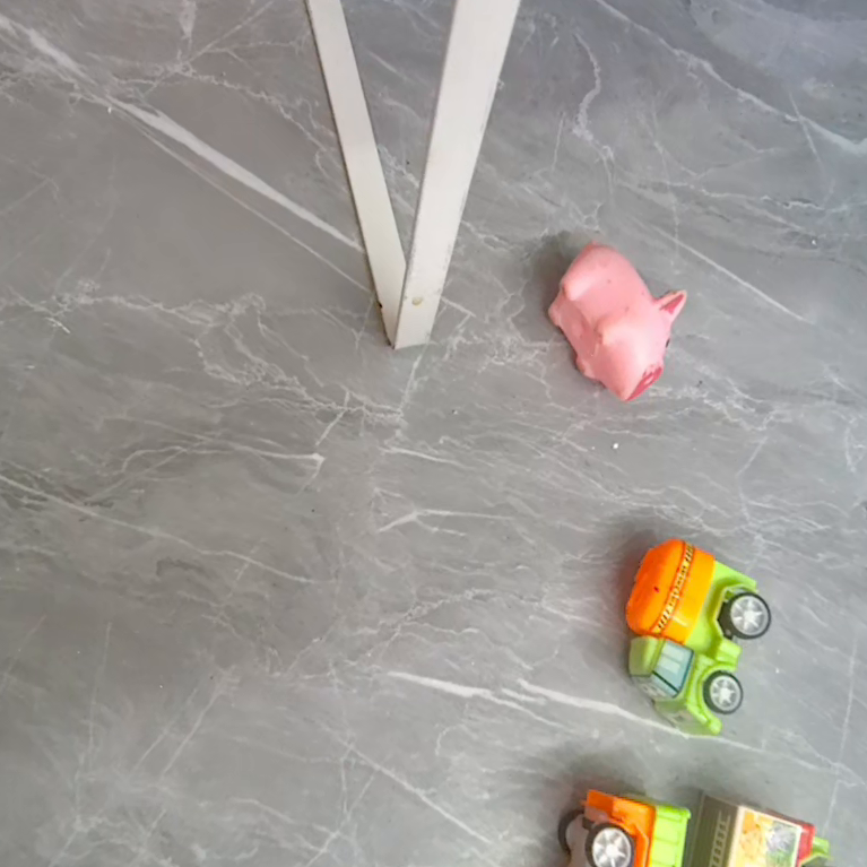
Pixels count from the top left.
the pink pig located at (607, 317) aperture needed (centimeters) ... 4
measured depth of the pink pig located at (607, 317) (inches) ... 9
